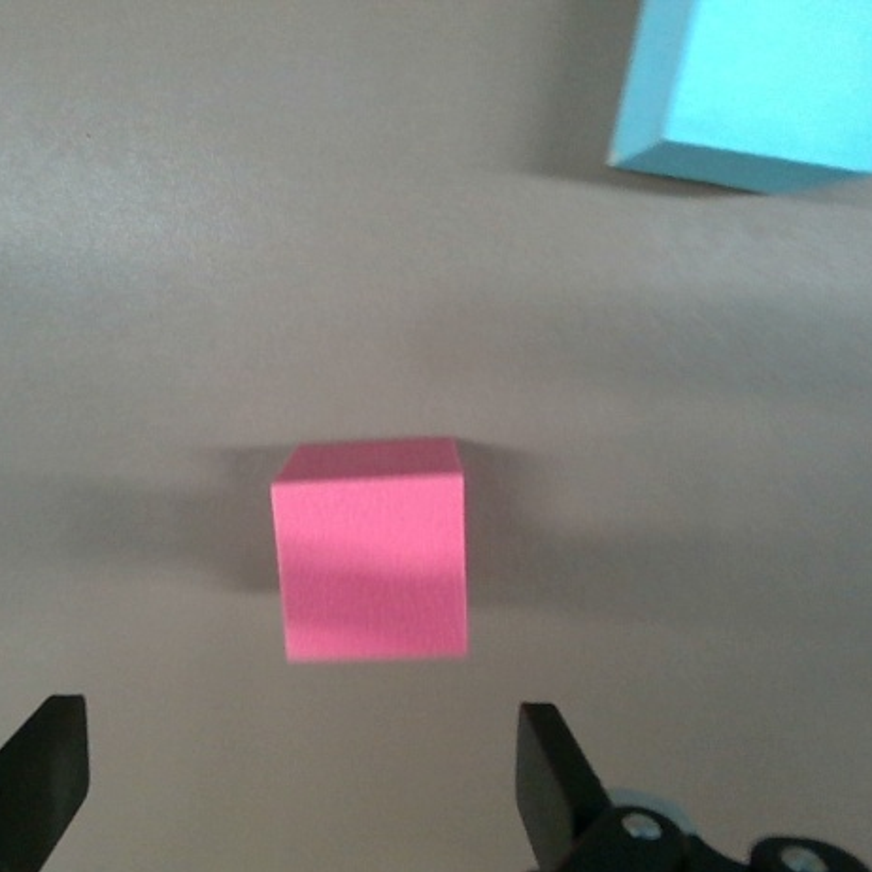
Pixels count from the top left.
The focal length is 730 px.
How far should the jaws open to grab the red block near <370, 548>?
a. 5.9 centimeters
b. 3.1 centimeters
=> a. 5.9 centimeters
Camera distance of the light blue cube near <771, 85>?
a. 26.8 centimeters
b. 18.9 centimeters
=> b. 18.9 centimeters
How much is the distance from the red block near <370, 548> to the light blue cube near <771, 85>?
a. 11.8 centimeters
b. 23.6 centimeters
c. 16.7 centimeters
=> c. 16.7 centimeters
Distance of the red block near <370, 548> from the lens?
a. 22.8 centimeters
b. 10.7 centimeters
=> a. 22.8 centimeters
